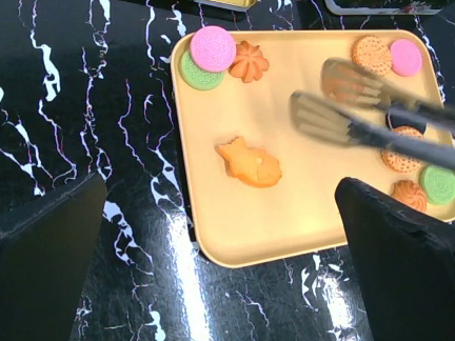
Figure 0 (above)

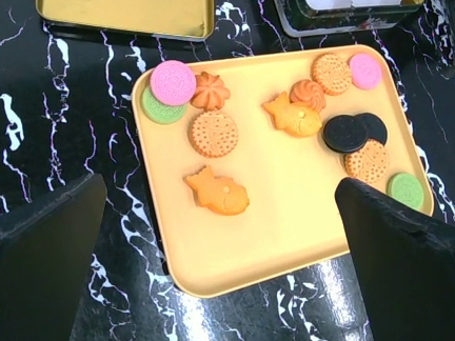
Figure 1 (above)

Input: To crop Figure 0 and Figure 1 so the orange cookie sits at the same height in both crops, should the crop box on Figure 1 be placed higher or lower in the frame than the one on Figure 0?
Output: Lower.
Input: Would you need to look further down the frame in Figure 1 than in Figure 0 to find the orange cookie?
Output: Yes.
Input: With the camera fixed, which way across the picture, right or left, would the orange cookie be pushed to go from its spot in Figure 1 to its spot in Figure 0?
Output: Right.
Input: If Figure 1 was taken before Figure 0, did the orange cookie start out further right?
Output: No.
